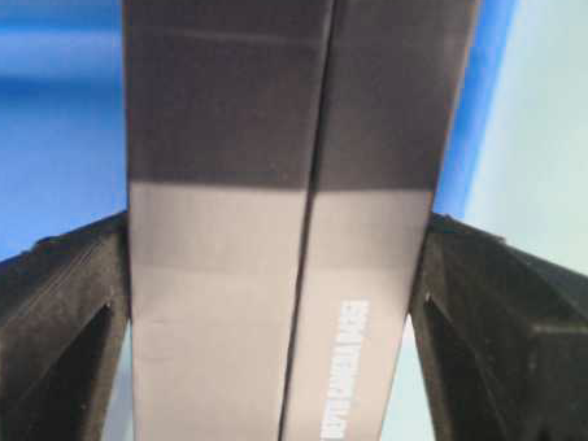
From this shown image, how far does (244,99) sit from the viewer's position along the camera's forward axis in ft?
0.389

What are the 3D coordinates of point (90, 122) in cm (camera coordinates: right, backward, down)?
(-5.9, -24.1, -2.8)

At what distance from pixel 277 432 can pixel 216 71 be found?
0.079 metres

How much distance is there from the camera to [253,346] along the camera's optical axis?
152 mm

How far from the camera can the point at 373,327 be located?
150 mm

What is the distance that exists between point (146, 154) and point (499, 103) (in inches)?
5.65

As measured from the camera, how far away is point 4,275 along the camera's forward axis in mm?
114

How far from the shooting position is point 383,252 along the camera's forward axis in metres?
0.139

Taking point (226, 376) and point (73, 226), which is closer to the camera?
point (226, 376)

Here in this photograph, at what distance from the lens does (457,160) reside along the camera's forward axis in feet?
0.816

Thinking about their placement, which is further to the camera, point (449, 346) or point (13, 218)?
point (13, 218)

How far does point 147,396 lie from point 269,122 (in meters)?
0.065

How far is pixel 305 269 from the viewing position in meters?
0.142

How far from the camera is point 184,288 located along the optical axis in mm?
143

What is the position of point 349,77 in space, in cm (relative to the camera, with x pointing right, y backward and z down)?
(0.8, -11.7, -2.0)

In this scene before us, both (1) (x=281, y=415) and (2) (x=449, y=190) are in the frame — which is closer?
(1) (x=281, y=415)

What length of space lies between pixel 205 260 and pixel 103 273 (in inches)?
0.68

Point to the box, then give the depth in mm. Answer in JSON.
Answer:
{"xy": [291, 139], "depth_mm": 124}
